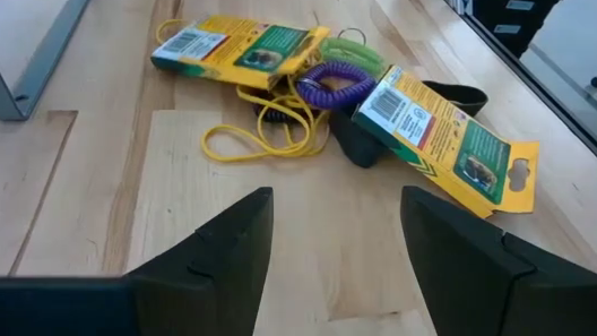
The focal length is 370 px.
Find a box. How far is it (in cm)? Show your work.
Position in the image: (478, 165)
Endpoints: (365, 101), (533, 193)
Span in the image = √((533 - 365)² + (193 - 101)²) = 192 px
Actual span ≈ 11.1 cm
Distance = focal length × actual span / span in the image = 370 × 11.1 / 192 = 21.4 cm
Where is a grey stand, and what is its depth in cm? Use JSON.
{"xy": [8, 104], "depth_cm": 20.0}
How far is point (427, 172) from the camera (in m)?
0.21
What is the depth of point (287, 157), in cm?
22.4
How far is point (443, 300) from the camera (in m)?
0.08
